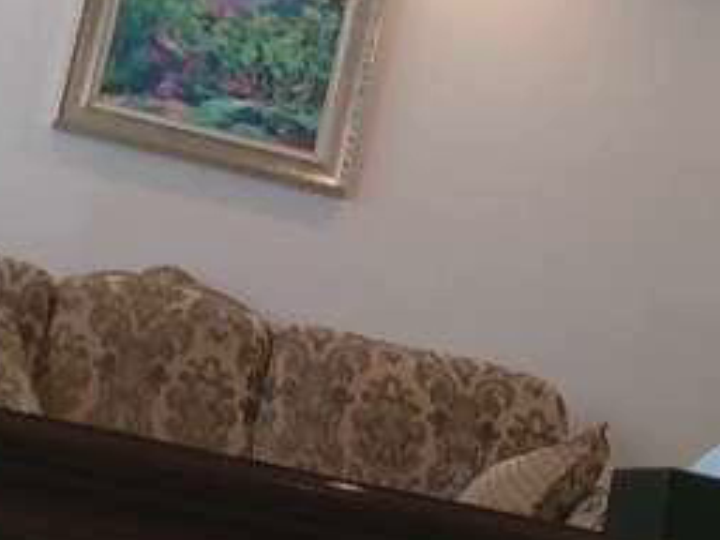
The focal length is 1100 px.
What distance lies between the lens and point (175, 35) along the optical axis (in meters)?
2.94

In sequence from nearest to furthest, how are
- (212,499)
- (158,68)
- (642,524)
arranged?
(212,499) < (642,524) < (158,68)

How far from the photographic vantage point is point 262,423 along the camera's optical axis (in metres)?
2.52

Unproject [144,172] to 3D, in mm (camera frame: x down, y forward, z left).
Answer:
(-249, 2858, 564)

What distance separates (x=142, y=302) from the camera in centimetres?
254.7

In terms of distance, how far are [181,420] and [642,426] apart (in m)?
1.32

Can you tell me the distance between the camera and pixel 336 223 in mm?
2956

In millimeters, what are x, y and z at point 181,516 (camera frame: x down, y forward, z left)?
(169, 735, 123)

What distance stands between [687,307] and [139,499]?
2641 mm

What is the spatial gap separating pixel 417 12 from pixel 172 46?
2.250 ft

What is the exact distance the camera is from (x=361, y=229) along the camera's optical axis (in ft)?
9.74

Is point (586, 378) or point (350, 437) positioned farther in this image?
point (586, 378)

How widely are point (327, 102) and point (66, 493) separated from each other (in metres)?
2.37

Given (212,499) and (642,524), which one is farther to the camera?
(642,524)

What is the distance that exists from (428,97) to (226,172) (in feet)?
1.98

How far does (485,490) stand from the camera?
229.8cm

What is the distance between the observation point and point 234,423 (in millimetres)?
2497

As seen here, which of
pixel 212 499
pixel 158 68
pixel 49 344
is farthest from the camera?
pixel 158 68

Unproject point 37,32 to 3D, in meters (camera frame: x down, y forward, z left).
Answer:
(-0.615, 2.860, 0.840)

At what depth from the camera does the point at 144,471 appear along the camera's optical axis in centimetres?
71.8

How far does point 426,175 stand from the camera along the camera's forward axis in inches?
119.81

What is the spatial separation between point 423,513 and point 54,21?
7.989ft
